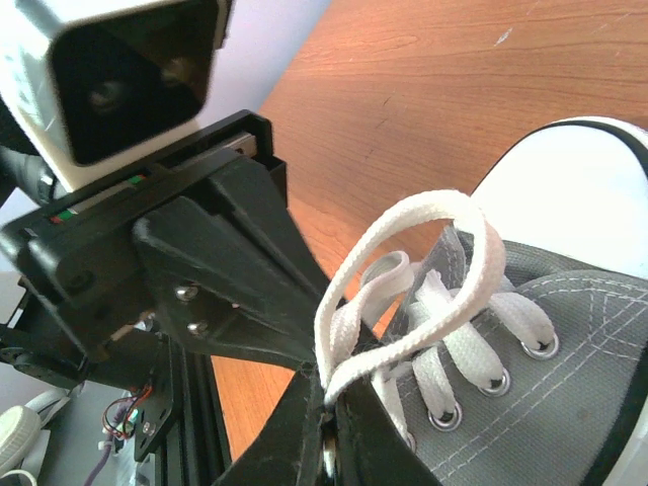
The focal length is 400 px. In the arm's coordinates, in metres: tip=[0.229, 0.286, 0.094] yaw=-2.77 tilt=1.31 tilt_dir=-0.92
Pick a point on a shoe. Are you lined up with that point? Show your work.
Shoe: at (509, 369)
Spot straight below the gripper: (413, 417)
Error right in the picture ≈ 0.029 m
Error up in the picture ≈ 0.007 m
Picture right, in the arm's axes = (cos(yaw), sin(yaw)) = (cos(-2.77), sin(-2.77)) = (-0.932, -0.363)
Picture up, in the arm's axes = (-sin(yaw), cos(yaw)) = (0.363, -0.932)
Move = error right × picture right + error up × picture up = 0.029 × (-0.932, -0.363) + 0.007 × (0.363, -0.932) = (-0.024, -0.017) m
New position = tip + move = (0.229, 0.286) + (-0.024, -0.017) = (0.205, 0.269) m
Distance to move = √((-0.024)² + (-0.017)²) = 0.029 m
Lined up (within 0.02 m)? 0.029 ≥ 0.02, so no
